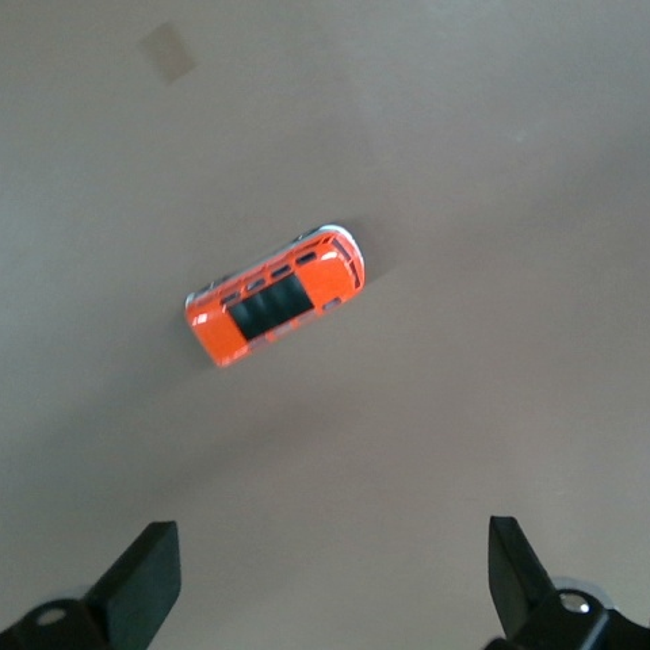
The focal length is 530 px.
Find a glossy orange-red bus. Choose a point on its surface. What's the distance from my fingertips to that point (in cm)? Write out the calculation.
Where the fingertips would meet: pixel (336, 529), depth ≈ 16.4 cm
Glossy orange-red bus: pixel (249, 308), depth ≈ 33.8 cm
Ahead = object depth - fingertip depth = 33.8 - 16.4 = 17.4 cm
Right of the fingertips ≈ -6.7 cm
Down from the fingertips ≈ -7.7 cm
Straight-line distance = √(ahead² + right² + down²) = √(17.4² + (-6.7)² + (-7.7)²) = 20.2 cm
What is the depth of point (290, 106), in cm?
35.2
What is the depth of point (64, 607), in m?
0.107
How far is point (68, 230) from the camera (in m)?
0.353
